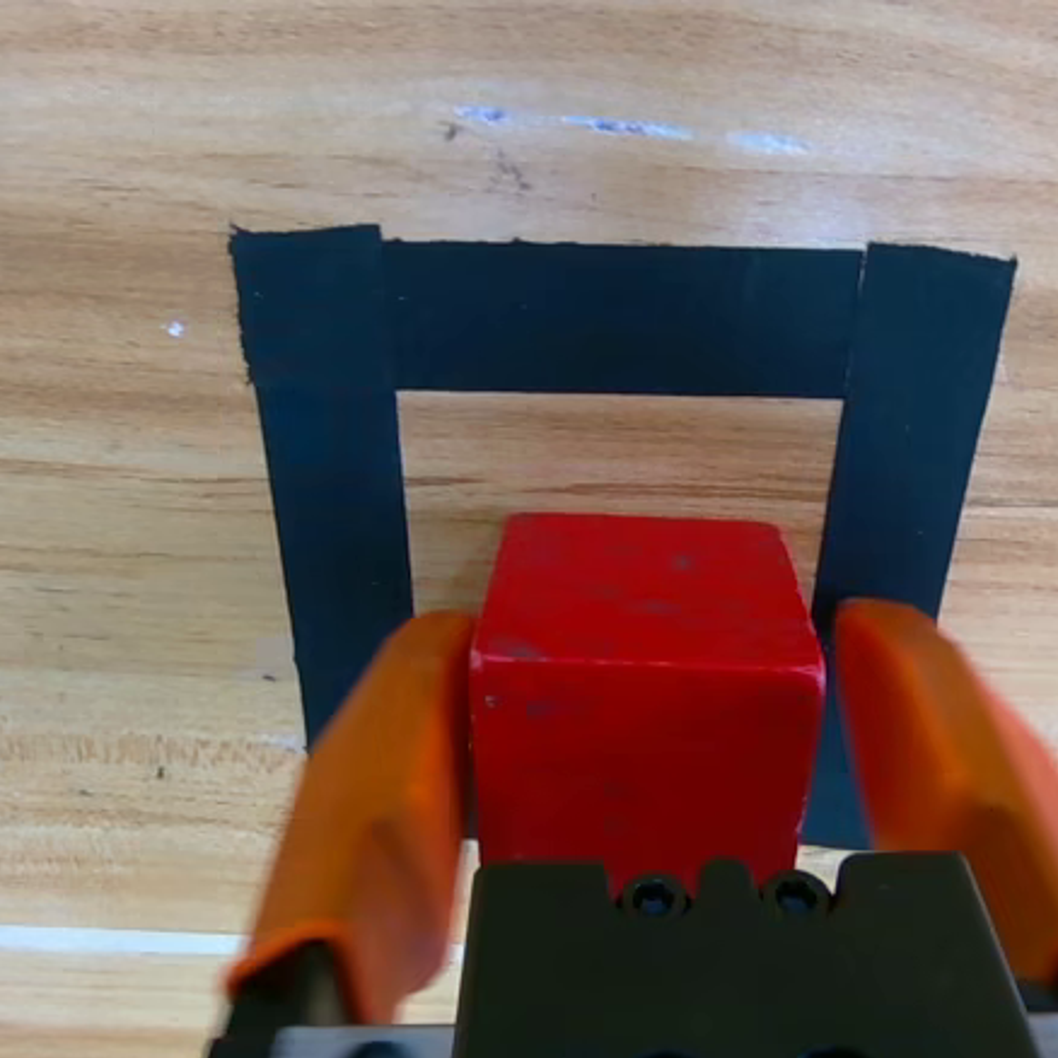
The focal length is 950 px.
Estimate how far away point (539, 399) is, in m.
0.13
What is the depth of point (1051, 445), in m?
0.14
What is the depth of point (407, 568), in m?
0.15
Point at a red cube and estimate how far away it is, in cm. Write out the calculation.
Location: (648, 677)
Endpoints: (470, 698), (823, 710)
Apparent size = sqrt((823 - 470)**2 + (710 - 698)**2) = 353 px
Physical size ~ 3.9 cm
Depth = focal length * physical size / apparent size = 950 * 3.9 / 353 = 10.5 cm
